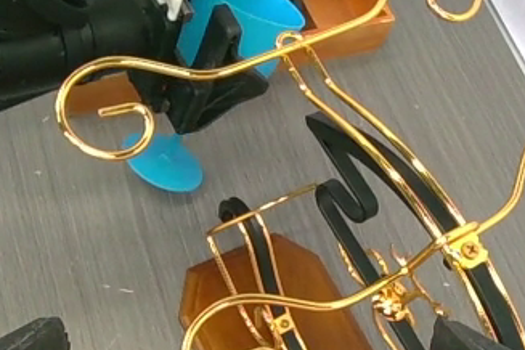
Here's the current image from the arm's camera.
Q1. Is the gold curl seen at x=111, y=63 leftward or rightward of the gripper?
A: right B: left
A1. B

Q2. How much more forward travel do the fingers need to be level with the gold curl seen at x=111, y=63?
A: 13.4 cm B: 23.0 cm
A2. B

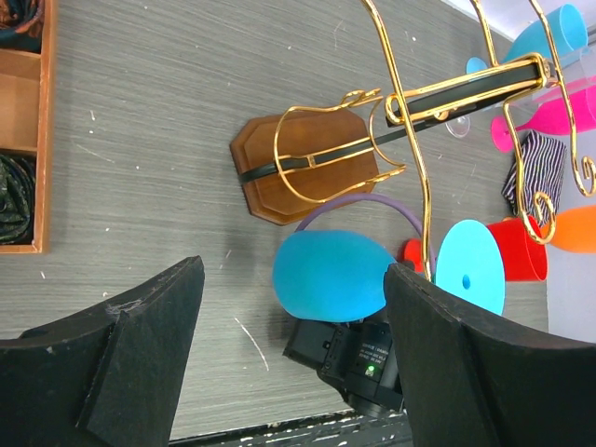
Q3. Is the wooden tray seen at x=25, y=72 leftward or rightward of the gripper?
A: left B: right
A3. A

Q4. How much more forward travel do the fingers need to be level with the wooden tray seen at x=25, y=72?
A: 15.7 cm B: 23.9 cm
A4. B

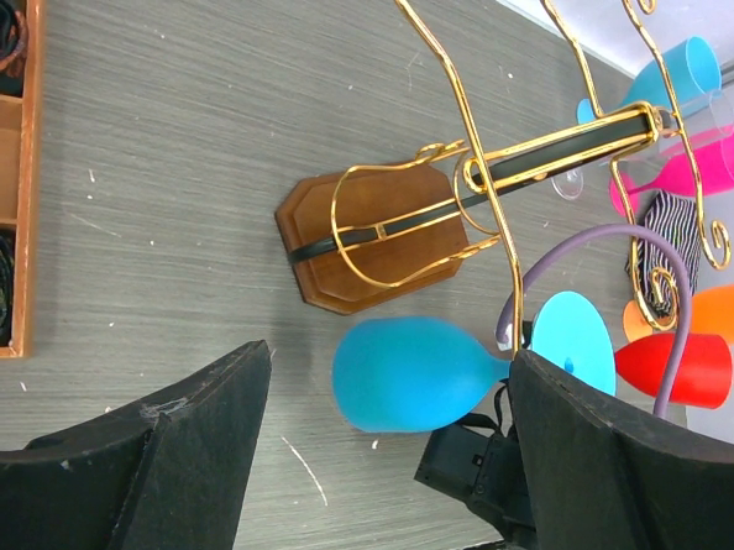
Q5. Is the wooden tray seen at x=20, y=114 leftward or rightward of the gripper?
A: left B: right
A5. A

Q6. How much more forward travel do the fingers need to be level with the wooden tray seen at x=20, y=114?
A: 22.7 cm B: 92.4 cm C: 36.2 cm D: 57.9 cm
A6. A

